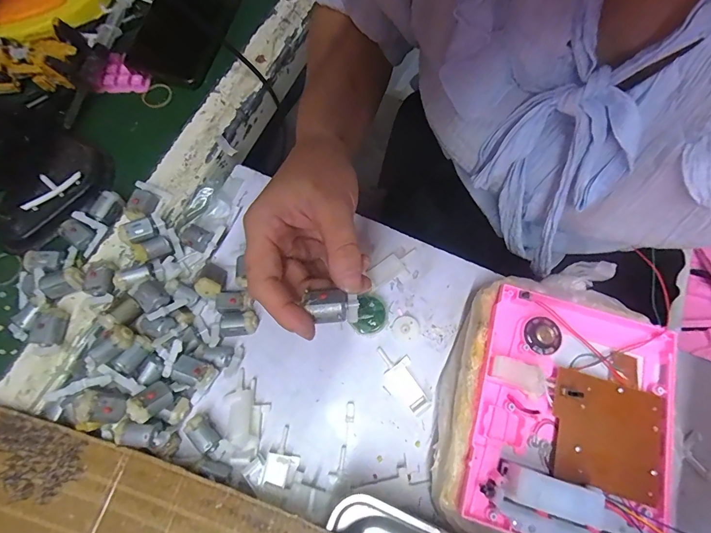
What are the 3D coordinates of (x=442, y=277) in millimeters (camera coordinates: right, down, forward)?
(79, 10, 340)

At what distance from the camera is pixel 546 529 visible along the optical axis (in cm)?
23.5

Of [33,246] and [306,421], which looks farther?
[33,246]

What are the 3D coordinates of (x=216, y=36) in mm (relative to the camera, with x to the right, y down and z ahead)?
(-155, -258, 418)

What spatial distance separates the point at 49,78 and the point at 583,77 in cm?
47.2

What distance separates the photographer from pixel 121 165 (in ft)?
1.185

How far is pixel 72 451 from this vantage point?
0.882 ft

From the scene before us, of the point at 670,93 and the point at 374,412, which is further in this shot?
the point at 374,412

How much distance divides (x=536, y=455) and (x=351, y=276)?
188 millimetres

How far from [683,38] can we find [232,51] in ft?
1.414

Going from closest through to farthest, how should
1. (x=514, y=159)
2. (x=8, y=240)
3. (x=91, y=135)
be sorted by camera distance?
(x=514, y=159), (x=8, y=240), (x=91, y=135)

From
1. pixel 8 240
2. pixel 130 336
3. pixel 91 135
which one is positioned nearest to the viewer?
pixel 130 336

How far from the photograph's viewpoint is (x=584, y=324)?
29.3cm

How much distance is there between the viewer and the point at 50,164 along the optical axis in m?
0.353

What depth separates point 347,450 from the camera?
0.295 metres

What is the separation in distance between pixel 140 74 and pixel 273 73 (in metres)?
0.139

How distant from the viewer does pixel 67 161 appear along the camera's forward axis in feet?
1.168

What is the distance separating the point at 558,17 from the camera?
0.186 m

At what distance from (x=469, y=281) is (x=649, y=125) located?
0.561 feet

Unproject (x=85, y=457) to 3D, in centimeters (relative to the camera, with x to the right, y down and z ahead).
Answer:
(-18.8, 13.3, 26.8)

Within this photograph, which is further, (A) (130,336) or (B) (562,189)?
(A) (130,336)

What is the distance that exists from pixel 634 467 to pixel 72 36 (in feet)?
2.048

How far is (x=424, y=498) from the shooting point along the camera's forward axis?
285 mm
